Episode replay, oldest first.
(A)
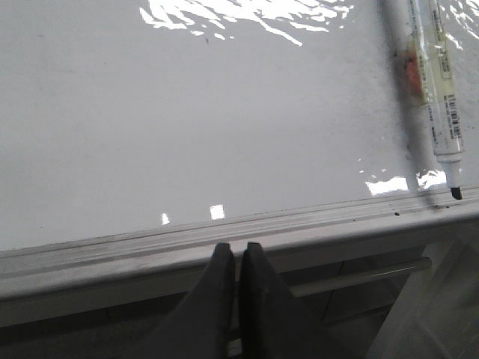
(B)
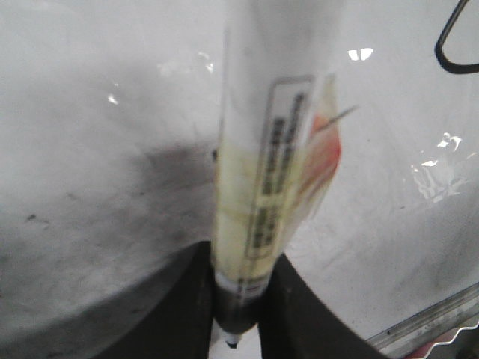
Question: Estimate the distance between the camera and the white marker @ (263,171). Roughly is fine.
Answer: 80 mm.

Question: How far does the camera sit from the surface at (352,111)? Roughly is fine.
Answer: I'd say 138 mm.

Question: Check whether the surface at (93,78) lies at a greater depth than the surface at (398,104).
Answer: No.

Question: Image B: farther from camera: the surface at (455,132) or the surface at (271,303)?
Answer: I'd go with the surface at (455,132).

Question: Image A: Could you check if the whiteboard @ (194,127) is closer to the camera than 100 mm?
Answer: No.

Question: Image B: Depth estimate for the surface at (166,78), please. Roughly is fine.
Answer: That's 101 mm.

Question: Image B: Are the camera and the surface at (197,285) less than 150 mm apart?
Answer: Yes.

